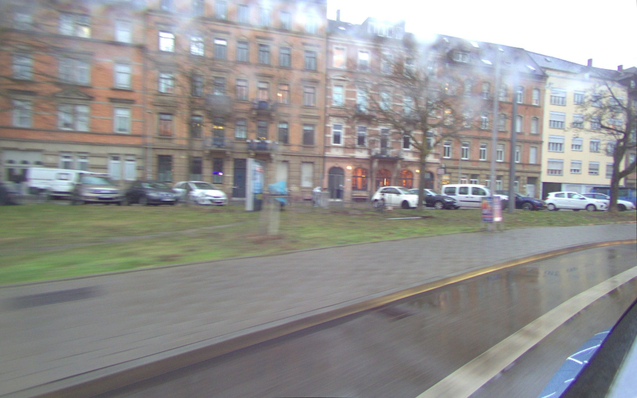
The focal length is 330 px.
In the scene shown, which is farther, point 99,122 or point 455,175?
point 455,175

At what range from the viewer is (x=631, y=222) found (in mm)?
17106

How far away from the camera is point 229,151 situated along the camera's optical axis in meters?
29.1

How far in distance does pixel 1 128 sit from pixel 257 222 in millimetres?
27172

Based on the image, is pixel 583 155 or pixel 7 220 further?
pixel 583 155

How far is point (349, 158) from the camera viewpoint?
32854 millimetres

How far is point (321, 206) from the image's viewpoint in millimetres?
18878

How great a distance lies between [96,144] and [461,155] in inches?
1386

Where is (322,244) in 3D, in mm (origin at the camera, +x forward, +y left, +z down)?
(8153, -219, 1167)

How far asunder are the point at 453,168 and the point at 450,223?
79.9 feet

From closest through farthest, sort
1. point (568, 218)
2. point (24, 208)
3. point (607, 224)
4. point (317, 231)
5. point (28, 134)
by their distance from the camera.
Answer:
point (317, 231)
point (24, 208)
point (607, 224)
point (568, 218)
point (28, 134)

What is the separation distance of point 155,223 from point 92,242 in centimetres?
343

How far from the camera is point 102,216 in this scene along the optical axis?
11.9 meters

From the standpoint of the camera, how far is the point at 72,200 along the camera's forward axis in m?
17.4

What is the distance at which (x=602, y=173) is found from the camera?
41247mm

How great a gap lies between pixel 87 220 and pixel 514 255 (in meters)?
12.6

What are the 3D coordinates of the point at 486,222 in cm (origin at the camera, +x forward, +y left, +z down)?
(1432, -750, 115)

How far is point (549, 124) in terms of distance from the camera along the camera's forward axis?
3894 cm

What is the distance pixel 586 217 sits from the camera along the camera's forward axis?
59.7ft

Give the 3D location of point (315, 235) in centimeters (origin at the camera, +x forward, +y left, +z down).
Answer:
(924, -3, 110)

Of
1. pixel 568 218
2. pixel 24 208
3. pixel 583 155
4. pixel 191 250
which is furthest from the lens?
pixel 583 155

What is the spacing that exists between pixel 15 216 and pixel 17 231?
13.2 ft
